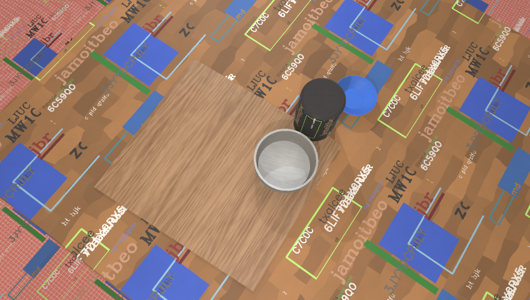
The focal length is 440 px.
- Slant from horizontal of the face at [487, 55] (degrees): 0
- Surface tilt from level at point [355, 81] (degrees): 41
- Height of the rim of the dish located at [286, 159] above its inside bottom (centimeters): 3.8
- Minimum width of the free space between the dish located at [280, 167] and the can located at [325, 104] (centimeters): 0.8
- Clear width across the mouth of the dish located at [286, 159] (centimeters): 10.1
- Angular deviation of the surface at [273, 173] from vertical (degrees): 90
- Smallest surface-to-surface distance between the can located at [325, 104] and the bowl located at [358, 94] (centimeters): 1.4
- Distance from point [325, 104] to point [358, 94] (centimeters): 15.3
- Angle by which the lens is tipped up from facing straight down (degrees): 18
